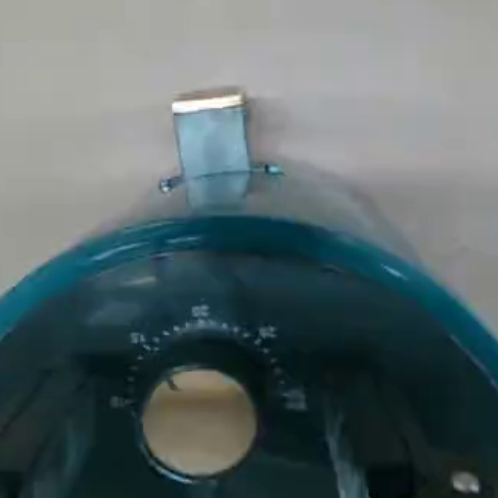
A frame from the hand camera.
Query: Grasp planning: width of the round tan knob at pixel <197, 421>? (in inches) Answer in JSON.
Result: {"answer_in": 1.2}
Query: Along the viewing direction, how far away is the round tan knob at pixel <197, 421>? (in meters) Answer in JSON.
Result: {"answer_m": 0.153}
